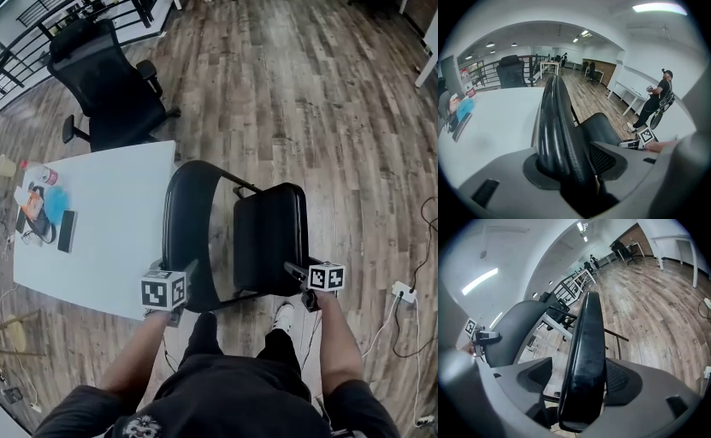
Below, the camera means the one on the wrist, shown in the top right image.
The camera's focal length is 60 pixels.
- real distance the surface at (609, 111) to the surface at (584, 77) (feet): 11
- depth to the surface at (626, 60) (feet): 7
- measured depth of the surface at (584, 77) (feet): 14
- deeper of the surface at (559, 57) and the surface at (605, 103): surface at (559, 57)
